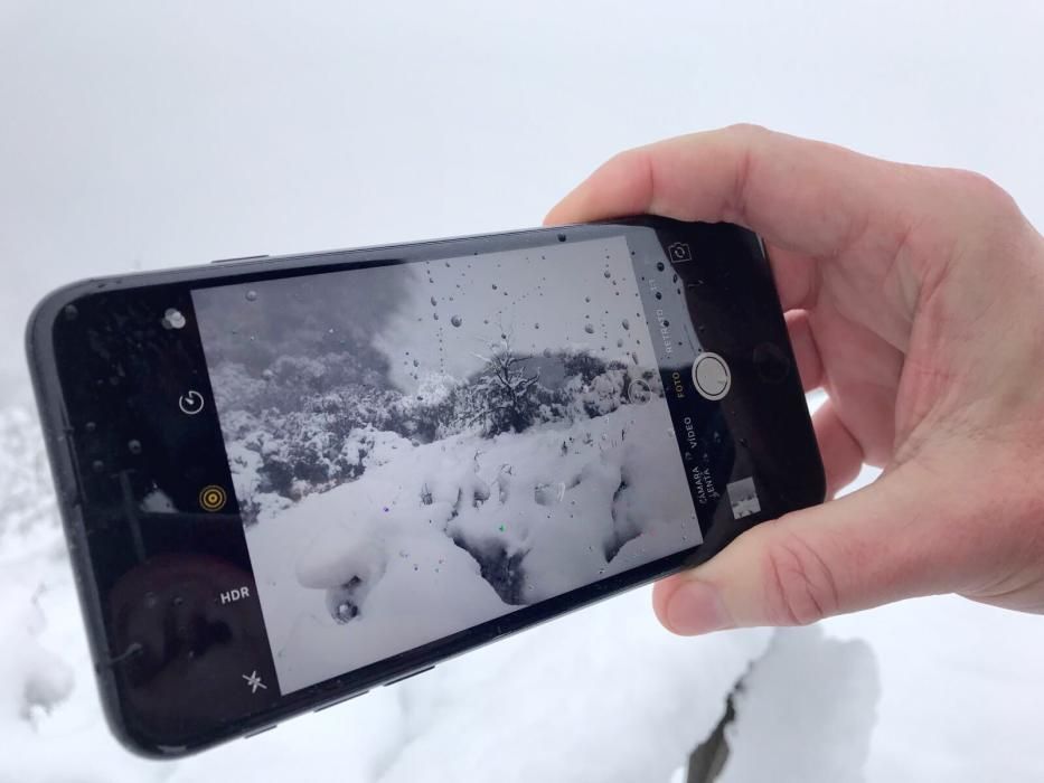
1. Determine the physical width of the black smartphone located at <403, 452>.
2.9 in.
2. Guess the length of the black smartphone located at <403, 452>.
5.1 in.
